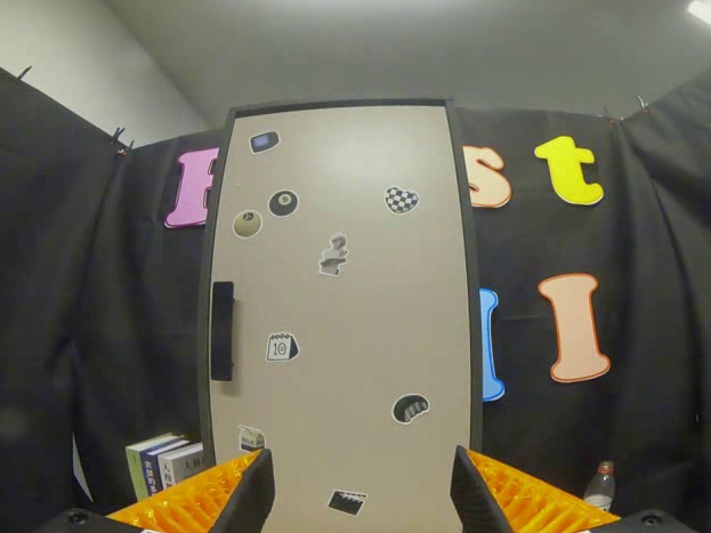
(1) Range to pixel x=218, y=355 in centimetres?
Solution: 46.8 cm
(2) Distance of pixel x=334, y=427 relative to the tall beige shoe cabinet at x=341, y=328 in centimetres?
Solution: 15.0 cm
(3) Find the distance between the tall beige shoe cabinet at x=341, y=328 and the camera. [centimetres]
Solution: 47.3 cm
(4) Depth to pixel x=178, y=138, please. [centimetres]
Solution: 120.2 cm
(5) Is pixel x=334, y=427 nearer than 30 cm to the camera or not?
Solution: no
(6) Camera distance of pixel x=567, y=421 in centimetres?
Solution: 77.2 cm
